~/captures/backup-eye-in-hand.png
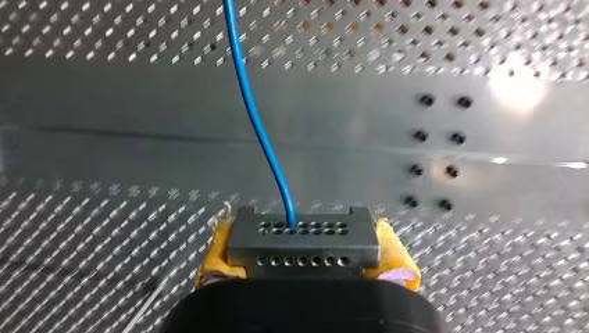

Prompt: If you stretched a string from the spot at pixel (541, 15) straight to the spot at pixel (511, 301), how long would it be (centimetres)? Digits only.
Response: 25.6

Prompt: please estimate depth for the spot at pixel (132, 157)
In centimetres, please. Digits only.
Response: 40.2

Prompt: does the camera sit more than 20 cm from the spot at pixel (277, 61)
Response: Yep.

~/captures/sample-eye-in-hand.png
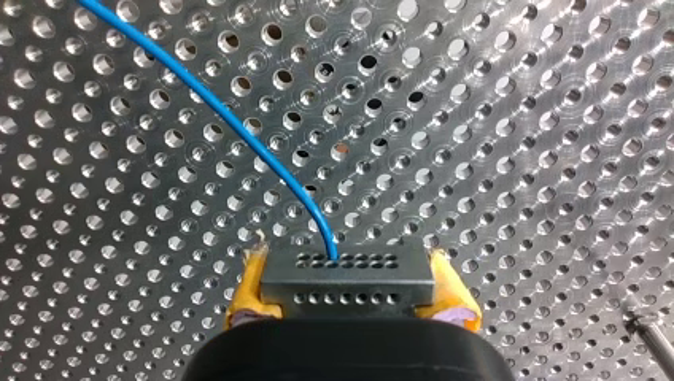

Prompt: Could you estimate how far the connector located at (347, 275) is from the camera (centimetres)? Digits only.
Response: 11.1

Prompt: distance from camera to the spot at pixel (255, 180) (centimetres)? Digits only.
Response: 25.0

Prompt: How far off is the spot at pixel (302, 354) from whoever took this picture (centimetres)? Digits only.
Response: 7.7

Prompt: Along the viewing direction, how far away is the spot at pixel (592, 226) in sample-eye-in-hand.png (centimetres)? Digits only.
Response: 25.6

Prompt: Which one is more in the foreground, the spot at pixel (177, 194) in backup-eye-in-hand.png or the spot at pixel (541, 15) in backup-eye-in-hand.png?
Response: spot at pixel (541, 15) in backup-eye-in-hand.png

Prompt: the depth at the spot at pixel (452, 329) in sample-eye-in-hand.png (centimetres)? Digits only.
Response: 8.2

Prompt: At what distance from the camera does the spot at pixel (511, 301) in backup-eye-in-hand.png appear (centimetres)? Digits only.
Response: 40.0

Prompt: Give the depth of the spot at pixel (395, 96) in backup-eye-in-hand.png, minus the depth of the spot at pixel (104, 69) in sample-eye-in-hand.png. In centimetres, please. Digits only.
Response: 13.2

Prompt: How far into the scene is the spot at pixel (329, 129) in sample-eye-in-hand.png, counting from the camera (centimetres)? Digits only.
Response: 23.4

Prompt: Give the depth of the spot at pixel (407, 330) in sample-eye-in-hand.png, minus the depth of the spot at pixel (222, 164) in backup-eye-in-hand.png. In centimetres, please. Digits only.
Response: -31.2

